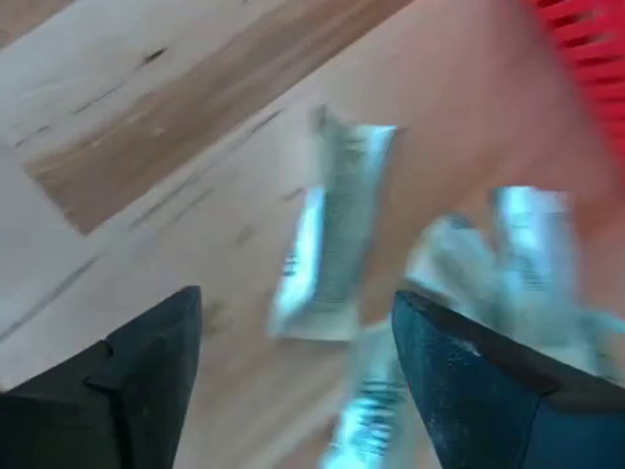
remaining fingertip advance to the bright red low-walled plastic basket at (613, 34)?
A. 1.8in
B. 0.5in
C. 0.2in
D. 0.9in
D
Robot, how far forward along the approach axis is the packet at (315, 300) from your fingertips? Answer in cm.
1.1cm
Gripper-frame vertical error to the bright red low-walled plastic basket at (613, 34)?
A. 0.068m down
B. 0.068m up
B
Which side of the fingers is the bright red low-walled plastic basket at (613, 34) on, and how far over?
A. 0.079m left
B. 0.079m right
B
